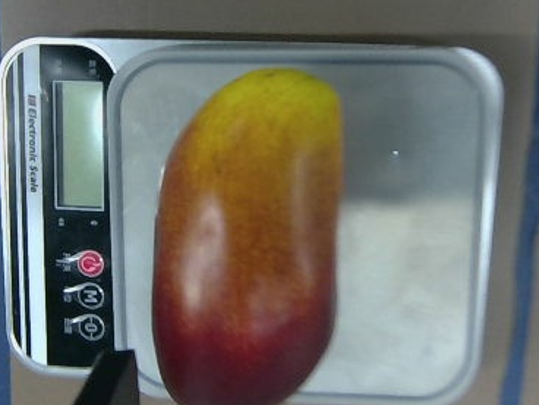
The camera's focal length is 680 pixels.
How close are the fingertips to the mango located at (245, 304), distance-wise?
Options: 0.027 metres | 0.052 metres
0.052 metres
